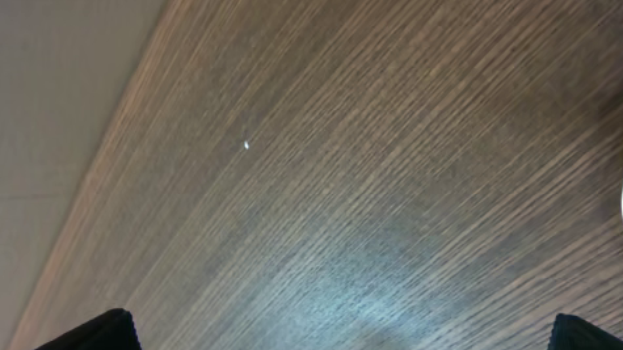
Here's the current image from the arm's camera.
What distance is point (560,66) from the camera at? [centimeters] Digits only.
14.1
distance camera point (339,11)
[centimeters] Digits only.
19.2
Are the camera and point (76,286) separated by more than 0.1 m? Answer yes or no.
yes
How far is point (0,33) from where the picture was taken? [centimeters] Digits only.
21.9
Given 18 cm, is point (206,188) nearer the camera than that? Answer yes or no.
no
